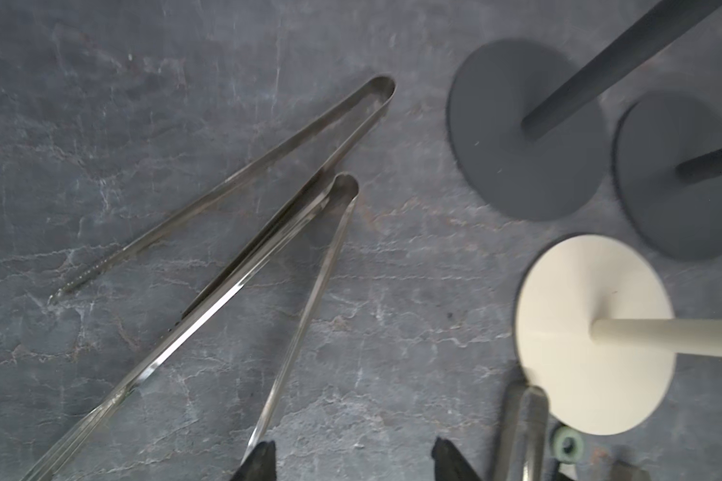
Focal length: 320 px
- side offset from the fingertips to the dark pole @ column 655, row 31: Right 5.9 inches.
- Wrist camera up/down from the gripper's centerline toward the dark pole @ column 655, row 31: Up.
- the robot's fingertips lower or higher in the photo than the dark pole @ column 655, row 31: Lower.
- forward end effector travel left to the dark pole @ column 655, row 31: 5.1 inches.
